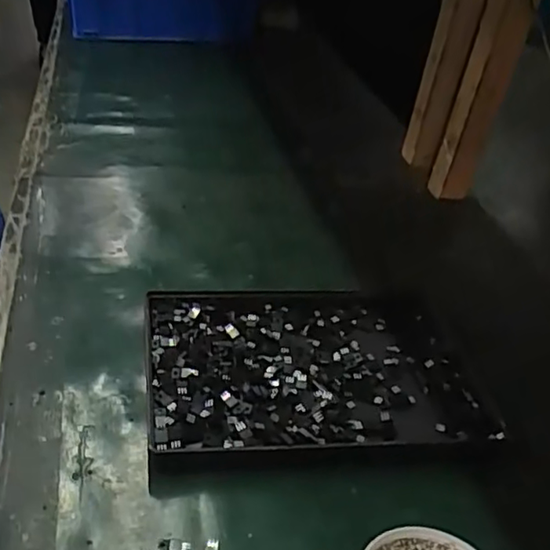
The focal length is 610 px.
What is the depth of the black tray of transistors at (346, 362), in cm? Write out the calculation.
Edge pixels: (147, 434), (505, 426)
Real span ≈ 31.6 cm
Apparent span = √((505 − 147)² + (434 − 426)²) = 358 px
Depth = focal length × real span / apparent span = 610 × 31.6 / 358 = 53.8 cm
